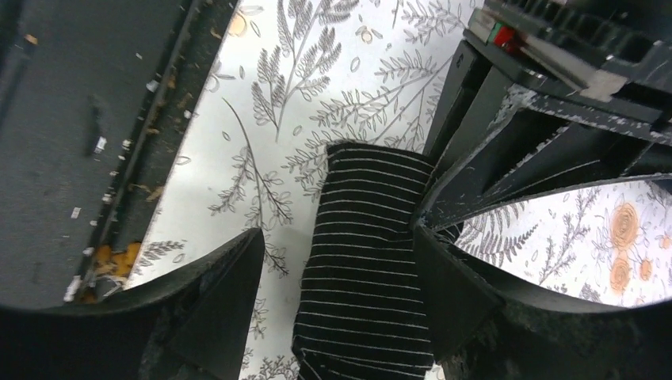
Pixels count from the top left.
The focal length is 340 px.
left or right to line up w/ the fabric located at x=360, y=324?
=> right
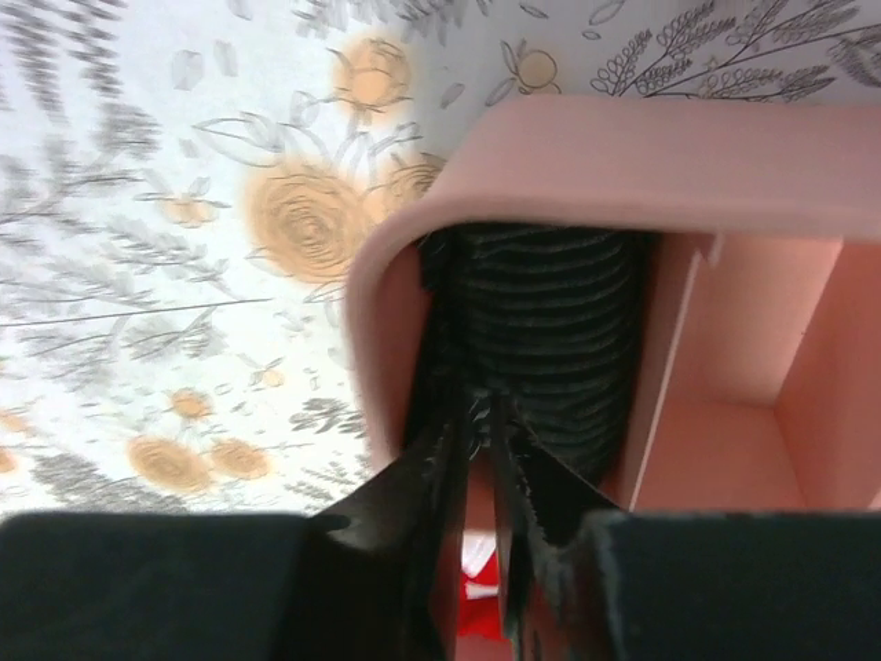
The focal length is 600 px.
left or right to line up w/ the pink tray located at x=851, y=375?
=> right
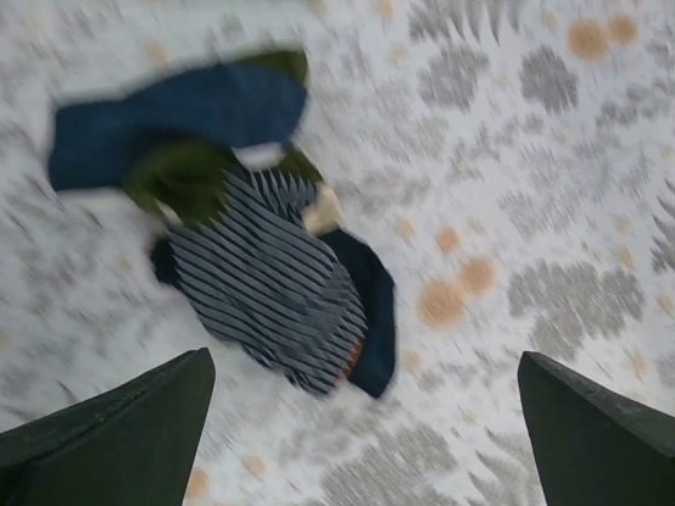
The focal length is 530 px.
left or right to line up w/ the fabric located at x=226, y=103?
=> left
